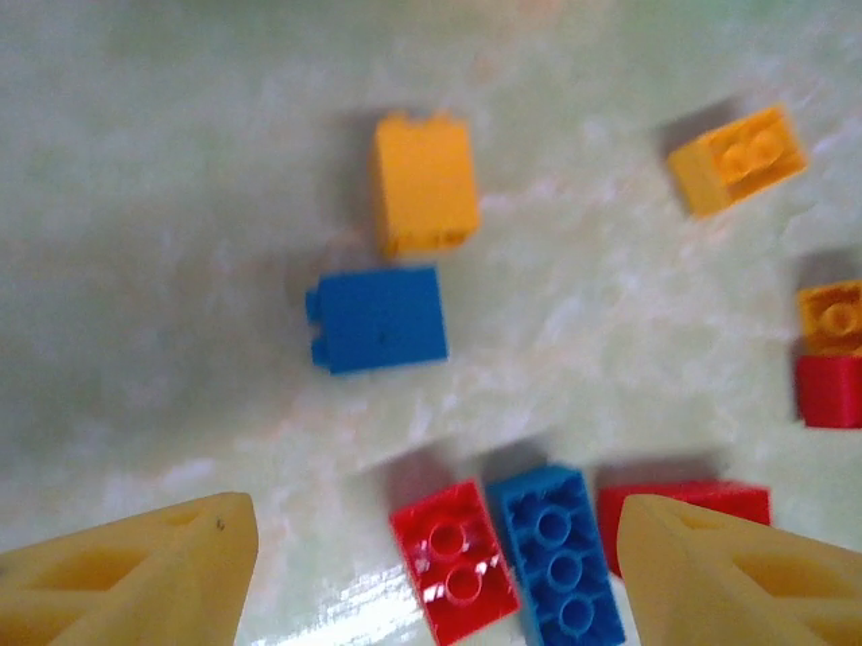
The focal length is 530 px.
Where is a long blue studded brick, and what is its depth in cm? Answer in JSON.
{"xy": [559, 551], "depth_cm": 18.6}
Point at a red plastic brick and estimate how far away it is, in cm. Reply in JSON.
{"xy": [454, 559], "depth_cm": 18.0}
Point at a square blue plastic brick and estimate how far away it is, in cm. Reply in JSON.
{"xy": [380, 319], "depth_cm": 17.0}
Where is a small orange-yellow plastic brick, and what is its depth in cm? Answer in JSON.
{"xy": [424, 182], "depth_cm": 17.8}
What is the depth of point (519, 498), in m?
0.193
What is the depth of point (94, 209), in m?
0.182
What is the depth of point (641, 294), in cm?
22.8
